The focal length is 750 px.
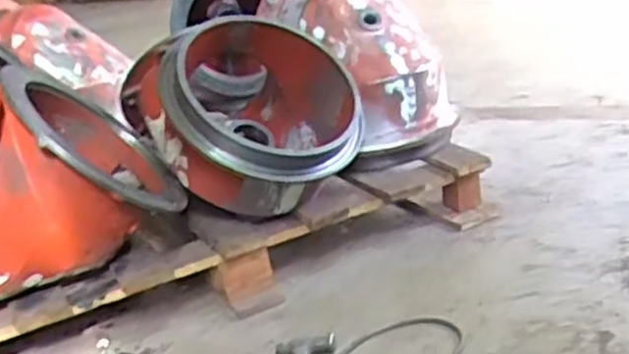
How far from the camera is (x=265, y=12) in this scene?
162.1 centimetres

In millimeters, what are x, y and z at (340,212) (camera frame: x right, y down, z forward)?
(45, 59, 1249)

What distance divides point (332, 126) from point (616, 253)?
55.6 centimetres

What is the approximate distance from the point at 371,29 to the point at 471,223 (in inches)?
15.34

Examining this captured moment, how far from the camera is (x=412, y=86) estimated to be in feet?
4.244

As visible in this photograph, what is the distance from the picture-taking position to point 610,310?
101.3cm

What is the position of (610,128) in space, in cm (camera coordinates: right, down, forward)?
(59.0, -9.7, 144.4)

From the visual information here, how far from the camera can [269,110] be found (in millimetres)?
1452

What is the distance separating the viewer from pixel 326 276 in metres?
1.231

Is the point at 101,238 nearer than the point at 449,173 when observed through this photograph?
Yes

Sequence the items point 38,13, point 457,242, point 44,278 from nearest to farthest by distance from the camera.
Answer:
point 44,278, point 457,242, point 38,13

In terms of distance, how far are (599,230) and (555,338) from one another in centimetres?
28.6

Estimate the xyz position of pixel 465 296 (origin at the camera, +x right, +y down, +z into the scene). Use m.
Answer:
(0.230, 0.182, 1.112)

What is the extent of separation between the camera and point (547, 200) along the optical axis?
1304 mm

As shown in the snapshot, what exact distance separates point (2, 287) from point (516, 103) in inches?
42.96

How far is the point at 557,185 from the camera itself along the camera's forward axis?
1.331 metres

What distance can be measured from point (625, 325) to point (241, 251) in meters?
0.597

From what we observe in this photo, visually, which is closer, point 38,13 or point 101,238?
point 101,238

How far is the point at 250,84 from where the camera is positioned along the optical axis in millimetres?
1784

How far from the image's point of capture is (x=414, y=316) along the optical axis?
1.097 metres

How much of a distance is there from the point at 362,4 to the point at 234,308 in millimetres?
599

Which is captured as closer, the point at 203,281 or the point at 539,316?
the point at 539,316

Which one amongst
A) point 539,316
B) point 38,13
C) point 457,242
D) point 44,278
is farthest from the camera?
point 38,13
